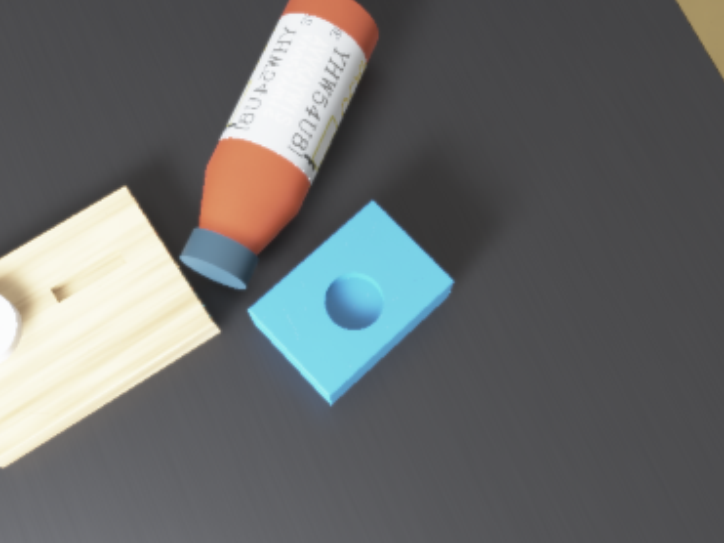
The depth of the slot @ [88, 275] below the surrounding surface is 0.004 m.
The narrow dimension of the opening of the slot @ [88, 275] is 0.008 m.
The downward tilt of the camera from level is 74°.
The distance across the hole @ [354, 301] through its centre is 0.025 m.
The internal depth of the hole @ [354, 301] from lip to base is 0.007 m.
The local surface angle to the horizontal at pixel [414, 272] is 0°.
